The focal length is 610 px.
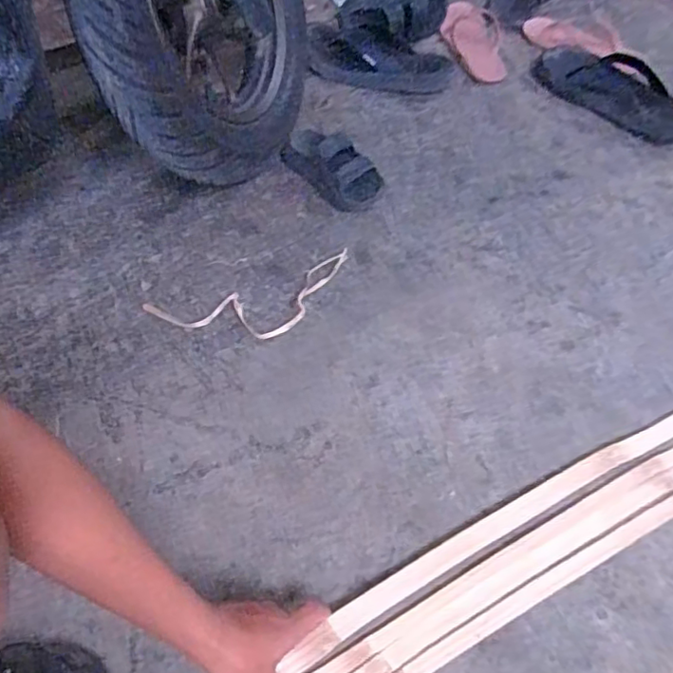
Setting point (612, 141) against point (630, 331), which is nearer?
point (630, 331)

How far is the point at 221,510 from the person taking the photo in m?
0.648

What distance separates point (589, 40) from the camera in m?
1.296

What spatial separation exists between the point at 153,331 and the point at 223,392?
0.137m

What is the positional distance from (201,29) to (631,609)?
0.892m

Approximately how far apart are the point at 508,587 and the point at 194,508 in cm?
33.2

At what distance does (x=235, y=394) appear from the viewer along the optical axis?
744 millimetres

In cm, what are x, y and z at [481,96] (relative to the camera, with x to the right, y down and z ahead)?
(24.3, -43.0, 118.4)

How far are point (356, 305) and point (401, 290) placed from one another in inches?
2.84

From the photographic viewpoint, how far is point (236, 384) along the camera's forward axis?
751 mm

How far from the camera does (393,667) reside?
1.889 ft

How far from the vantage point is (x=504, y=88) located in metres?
1.205

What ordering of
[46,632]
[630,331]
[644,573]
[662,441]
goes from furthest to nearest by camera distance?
[630,331], [662,441], [644,573], [46,632]

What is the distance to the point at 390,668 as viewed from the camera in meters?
0.574

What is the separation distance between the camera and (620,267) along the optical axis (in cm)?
95.0

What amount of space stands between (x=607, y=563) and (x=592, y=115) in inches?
31.99

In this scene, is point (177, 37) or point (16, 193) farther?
point (16, 193)

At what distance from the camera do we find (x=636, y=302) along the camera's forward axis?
0.916 m

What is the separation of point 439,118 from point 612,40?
0.422 m

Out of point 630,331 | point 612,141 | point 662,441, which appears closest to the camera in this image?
point 662,441

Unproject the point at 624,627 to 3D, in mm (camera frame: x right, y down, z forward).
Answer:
(268, 285, 636)

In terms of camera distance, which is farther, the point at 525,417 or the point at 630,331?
the point at 630,331

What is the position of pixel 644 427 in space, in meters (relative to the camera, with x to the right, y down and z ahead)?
(0.344, 0.109, 0.777)
